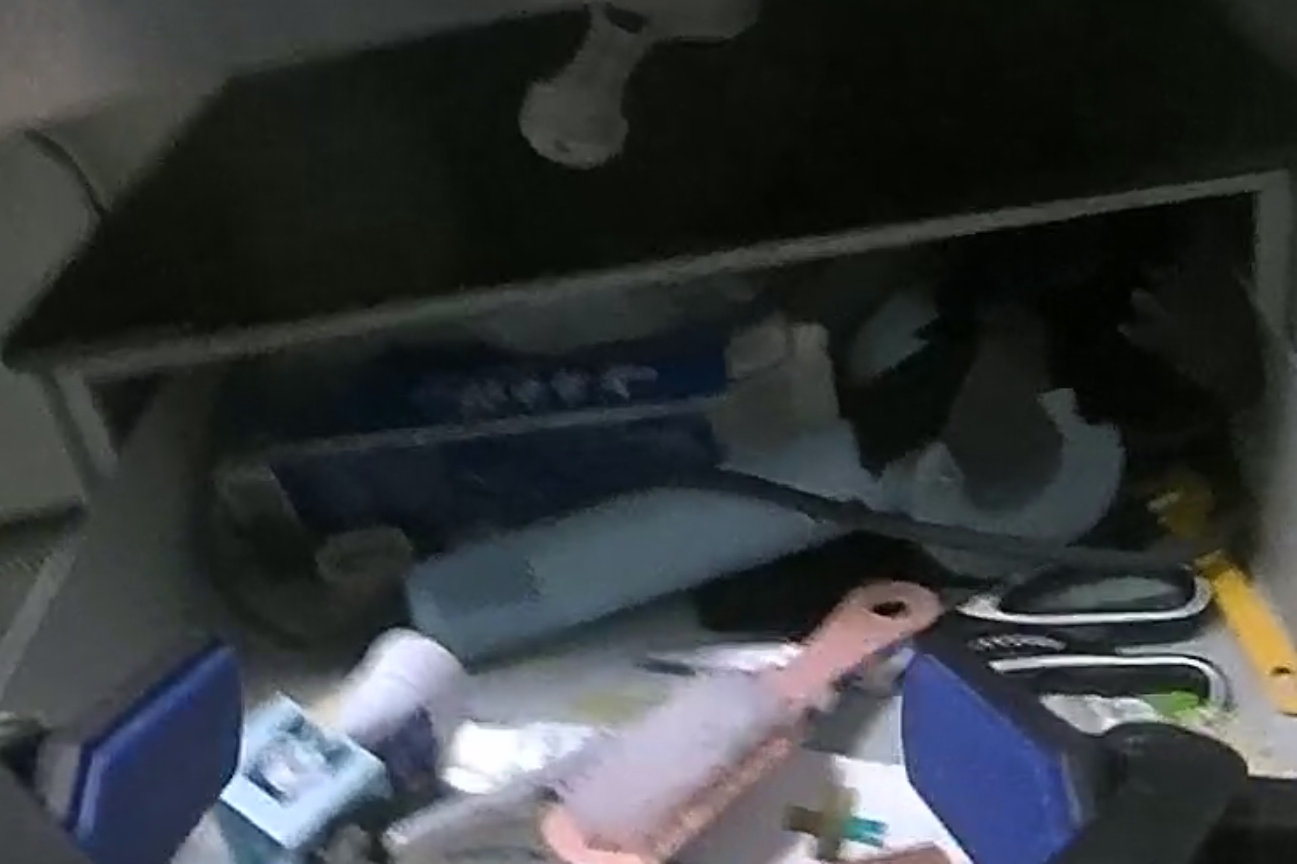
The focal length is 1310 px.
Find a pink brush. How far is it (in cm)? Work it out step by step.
Location: (656, 780)
Edge pixels: (702, 677), (777, 763)
Span in the image = sqrt((777 - 702)^2 + (763 - 677)^2) = 114 px
True span ≈ 3.1 cm
Distance = focal length * true span / span in the image = 1310 * 3.1 / 114 = 35.6 cm
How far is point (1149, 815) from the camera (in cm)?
7.6
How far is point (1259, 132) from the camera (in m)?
0.38
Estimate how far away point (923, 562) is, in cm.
43.1
